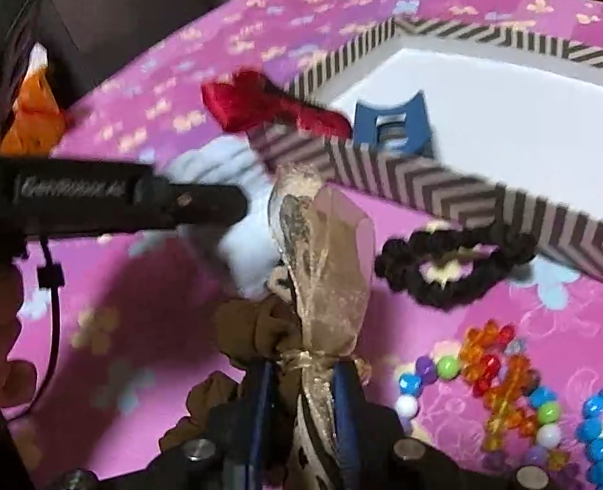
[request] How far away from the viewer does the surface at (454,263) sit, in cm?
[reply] 19.1 cm
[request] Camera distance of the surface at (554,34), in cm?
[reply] 33.7 cm
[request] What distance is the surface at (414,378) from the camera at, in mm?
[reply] 149 mm
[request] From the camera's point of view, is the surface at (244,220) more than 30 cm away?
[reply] nope
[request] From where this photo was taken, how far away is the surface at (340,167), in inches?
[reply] 9.3 in
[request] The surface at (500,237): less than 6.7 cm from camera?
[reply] nope
